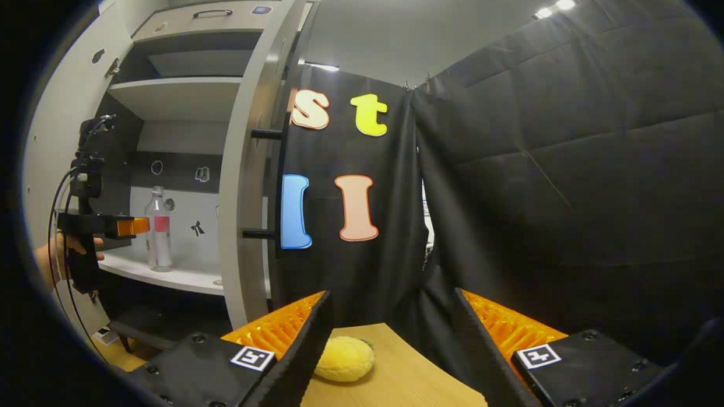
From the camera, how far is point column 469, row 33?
131.2 cm

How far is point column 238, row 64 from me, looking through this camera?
52.8 cm

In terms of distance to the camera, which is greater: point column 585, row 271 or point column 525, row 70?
point column 525, row 70

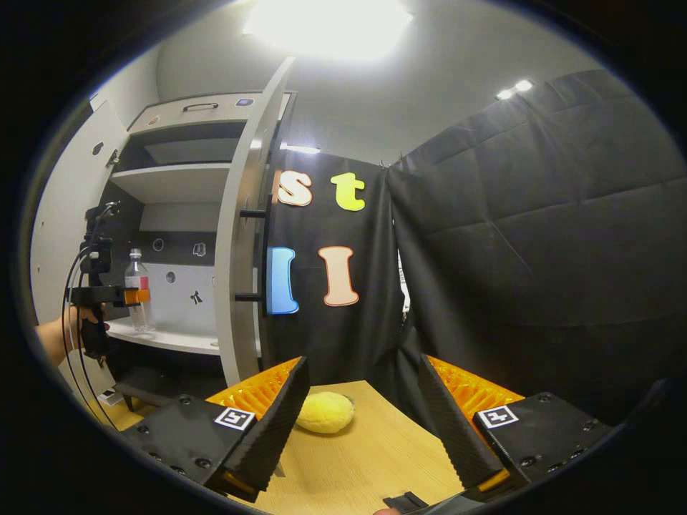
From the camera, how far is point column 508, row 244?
57.8 cm

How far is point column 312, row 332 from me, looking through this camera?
93.5 cm

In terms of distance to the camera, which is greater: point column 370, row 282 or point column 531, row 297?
point column 370, row 282

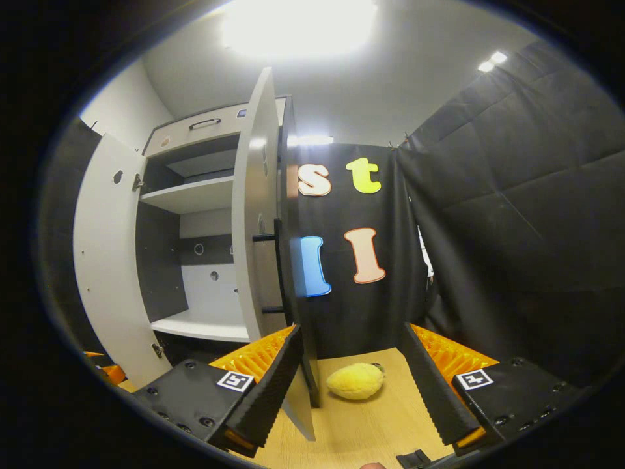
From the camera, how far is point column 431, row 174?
83.9 cm

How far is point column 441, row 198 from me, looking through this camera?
78.8 cm

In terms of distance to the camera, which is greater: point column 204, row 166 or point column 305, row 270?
point column 305, row 270

